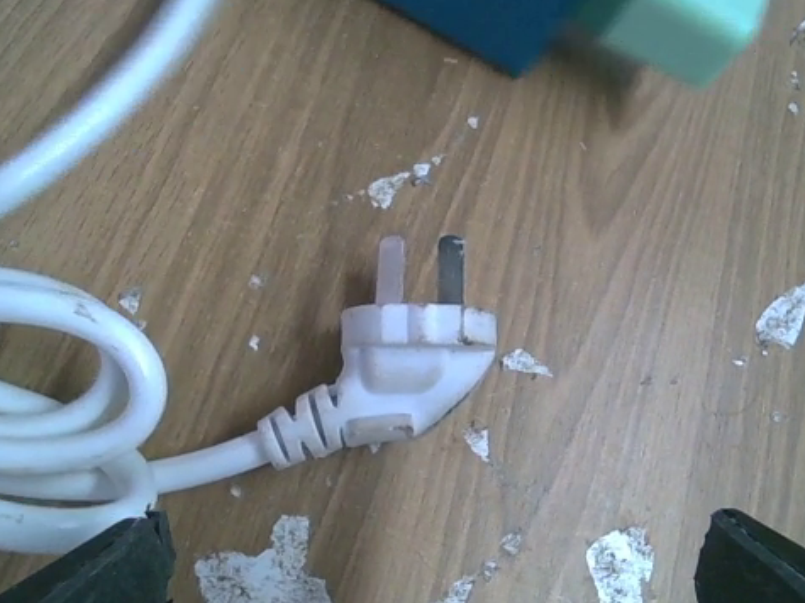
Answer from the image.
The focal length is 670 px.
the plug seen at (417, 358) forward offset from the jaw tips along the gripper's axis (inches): 2
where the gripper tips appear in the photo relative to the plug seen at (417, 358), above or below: below
